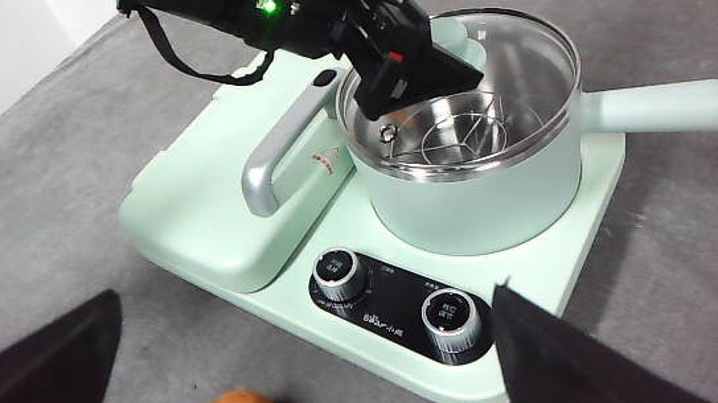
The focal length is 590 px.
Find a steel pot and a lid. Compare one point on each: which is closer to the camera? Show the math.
Steel pot: pixel (470, 172), depth: about 34.3 cm
Lid: pixel (537, 61), depth: about 39.5 cm
Depths: 34.3 < 39.5
Closer to the camera: steel pot
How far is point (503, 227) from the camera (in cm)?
38.1
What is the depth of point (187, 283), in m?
0.543
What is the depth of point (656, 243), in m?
0.424
